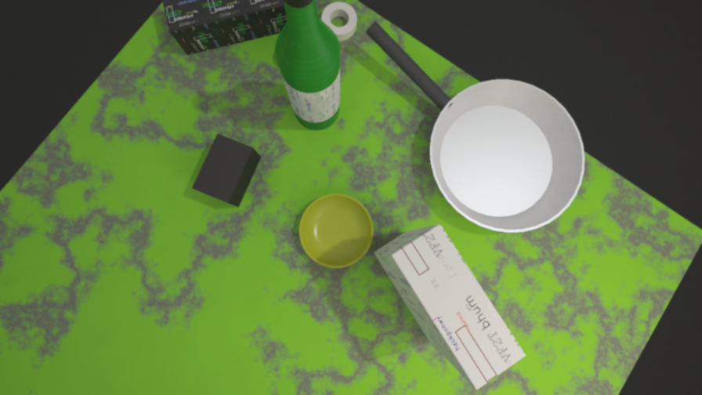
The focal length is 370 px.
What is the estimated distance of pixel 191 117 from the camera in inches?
24.04

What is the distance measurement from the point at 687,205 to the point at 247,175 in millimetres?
1464

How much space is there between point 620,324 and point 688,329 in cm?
93.0

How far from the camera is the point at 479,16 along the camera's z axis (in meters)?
1.325

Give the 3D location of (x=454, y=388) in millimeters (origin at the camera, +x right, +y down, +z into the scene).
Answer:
(158, 290, 568)

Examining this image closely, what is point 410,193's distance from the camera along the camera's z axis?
0.606 m

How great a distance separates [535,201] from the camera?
1.990ft

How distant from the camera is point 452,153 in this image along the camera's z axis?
2.011 ft

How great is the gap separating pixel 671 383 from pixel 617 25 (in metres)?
1.214

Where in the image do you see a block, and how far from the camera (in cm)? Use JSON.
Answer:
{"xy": [227, 170], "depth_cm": 54.3}

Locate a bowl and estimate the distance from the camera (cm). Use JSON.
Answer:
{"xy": [336, 230], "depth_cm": 59.0}

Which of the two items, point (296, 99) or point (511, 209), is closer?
point (296, 99)

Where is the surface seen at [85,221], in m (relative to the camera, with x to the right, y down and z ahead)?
(-0.415, 0.037, 0.583)

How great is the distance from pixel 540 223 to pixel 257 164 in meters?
0.446

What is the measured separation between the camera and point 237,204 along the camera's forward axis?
580 millimetres

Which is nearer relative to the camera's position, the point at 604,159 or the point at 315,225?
the point at 315,225

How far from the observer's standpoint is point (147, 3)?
129.1 cm

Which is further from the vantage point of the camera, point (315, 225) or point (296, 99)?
point (315, 225)

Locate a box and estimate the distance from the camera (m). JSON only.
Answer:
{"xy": [450, 303], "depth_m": 0.390}

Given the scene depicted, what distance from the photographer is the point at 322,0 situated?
64.6 cm
